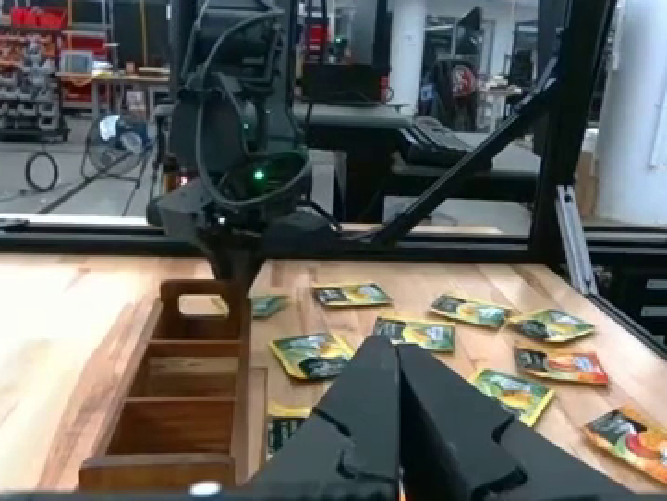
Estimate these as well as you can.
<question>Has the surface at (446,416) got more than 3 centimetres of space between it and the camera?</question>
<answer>Yep.</answer>
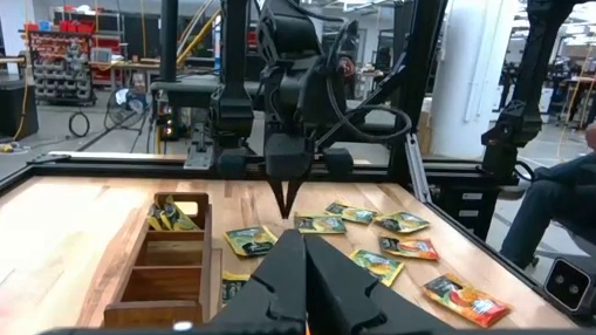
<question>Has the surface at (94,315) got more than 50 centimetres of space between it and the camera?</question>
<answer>Nope.</answer>
